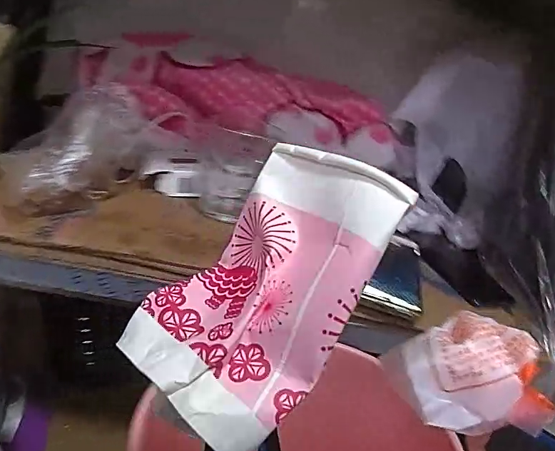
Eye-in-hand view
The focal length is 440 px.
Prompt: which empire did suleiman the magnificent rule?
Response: the ottoman empire

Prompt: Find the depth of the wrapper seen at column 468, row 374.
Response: The depth is 14.3 centimetres.

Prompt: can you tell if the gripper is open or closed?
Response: no, the gripper's jaws can't be clearly seen in this photo.

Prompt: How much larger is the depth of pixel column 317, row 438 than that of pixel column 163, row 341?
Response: By about 23.8 centimetres.

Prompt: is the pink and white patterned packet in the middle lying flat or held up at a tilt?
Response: it's held up at a tilt.

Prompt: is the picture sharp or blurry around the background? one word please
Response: blurry

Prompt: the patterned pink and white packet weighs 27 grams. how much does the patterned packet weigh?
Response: it weighs 27 grams.

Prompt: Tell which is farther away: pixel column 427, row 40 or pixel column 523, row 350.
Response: That would be pixel column 427, row 40.

